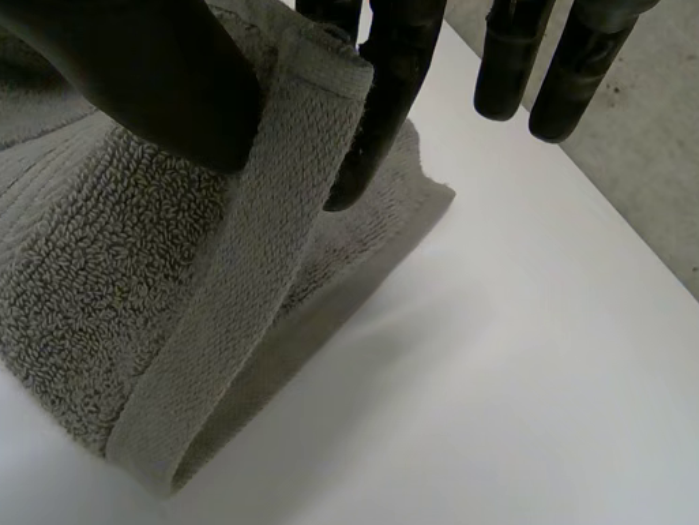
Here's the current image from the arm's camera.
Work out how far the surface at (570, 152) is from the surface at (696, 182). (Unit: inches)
Straight line: 5 inches.
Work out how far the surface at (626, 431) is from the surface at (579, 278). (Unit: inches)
Straight line: 5 inches.
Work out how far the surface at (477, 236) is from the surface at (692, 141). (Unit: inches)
Straight line: 12 inches.
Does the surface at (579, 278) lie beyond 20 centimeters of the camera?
yep
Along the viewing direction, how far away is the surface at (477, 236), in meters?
Roughly 0.37 meters.
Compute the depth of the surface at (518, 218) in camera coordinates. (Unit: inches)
Depth: 17 inches.
